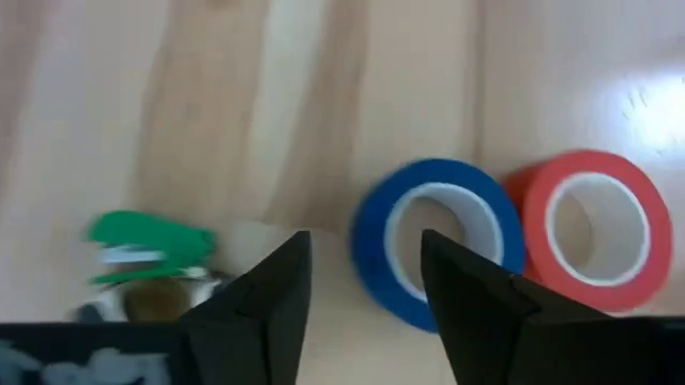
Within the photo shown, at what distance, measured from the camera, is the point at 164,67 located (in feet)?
0.465

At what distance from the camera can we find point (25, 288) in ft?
0.403

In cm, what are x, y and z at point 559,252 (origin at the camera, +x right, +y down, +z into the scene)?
(8.0, 2.2, 12.6)

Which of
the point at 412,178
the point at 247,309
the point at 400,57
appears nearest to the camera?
the point at 247,309

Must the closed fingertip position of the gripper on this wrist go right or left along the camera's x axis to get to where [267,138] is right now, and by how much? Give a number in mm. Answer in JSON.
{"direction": "left", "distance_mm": 40}

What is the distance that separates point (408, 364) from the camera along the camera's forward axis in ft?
0.447

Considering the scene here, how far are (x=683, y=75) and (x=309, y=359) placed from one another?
22.5 cm

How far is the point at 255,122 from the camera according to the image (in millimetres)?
143

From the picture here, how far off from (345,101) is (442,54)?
5.2 cm

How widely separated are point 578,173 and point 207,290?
0.458 feet

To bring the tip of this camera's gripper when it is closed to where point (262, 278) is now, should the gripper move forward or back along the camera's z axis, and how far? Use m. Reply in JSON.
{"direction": "back", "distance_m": 0.036}

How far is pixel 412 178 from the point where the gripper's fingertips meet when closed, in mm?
31

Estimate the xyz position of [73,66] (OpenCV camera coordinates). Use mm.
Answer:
(-106, -50, 137)

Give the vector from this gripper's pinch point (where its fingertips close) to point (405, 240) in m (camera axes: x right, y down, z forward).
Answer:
(0.016, 0.001, 0.034)

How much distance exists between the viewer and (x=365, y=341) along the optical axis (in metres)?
0.135

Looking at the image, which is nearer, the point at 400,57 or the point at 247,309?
the point at 247,309

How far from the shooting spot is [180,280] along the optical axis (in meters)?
0.121

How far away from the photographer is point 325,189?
143mm

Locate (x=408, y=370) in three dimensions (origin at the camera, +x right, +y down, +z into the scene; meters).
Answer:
(0.027, 0.070, 0.136)

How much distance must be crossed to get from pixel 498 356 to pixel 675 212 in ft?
0.529

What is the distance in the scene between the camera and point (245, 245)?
0.444ft

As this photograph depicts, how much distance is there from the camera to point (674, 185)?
16.4 centimetres

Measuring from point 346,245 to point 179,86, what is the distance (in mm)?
94

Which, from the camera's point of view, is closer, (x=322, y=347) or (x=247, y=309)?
(x=247, y=309)

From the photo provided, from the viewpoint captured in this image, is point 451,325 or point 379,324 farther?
point 379,324

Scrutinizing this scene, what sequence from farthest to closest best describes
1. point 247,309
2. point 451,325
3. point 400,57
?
point 400,57
point 451,325
point 247,309

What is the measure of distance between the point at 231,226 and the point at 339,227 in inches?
1.67
